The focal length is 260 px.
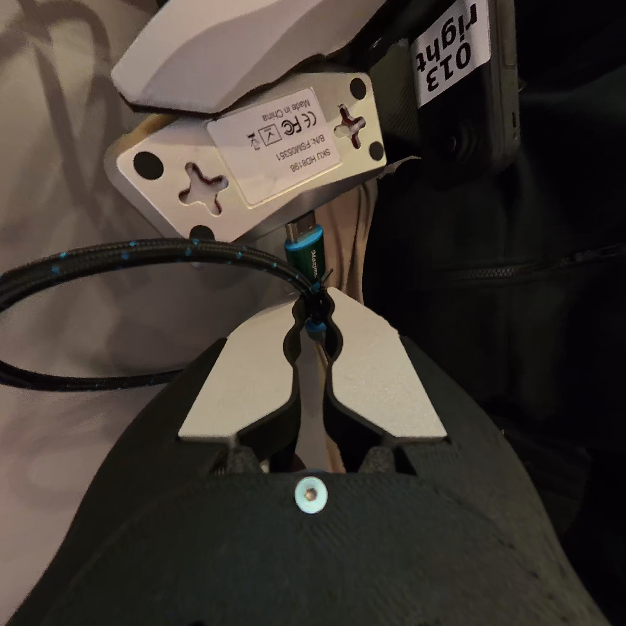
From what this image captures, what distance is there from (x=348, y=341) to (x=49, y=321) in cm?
15.1

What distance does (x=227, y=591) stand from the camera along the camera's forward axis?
3.9 centimetres

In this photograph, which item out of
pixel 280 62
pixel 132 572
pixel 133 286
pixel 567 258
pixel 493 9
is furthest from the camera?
pixel 567 258

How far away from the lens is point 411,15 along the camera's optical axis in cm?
11.1

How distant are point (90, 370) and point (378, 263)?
0.28 metres

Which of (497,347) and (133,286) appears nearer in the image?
(133,286)

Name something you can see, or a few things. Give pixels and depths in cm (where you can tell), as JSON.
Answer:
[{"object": "black braided HDMI cable", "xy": [142, 252]}, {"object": "silver switch", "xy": [189, 176], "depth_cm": 8.0}]

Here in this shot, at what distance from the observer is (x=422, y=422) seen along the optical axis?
0.07 m

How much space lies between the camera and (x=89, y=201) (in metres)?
0.14

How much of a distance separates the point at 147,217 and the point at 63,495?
160 mm

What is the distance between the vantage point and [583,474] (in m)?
0.36

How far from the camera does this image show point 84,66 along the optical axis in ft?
0.45

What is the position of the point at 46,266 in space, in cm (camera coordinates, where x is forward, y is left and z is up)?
(6.2, 6.3, 1.1)

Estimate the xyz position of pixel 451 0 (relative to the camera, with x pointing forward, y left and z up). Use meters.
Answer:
(0.120, -0.063, 0.143)

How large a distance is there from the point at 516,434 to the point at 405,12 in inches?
19.28

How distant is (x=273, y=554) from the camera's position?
0.137 feet

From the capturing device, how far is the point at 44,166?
12.9 centimetres

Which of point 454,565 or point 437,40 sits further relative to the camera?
point 437,40
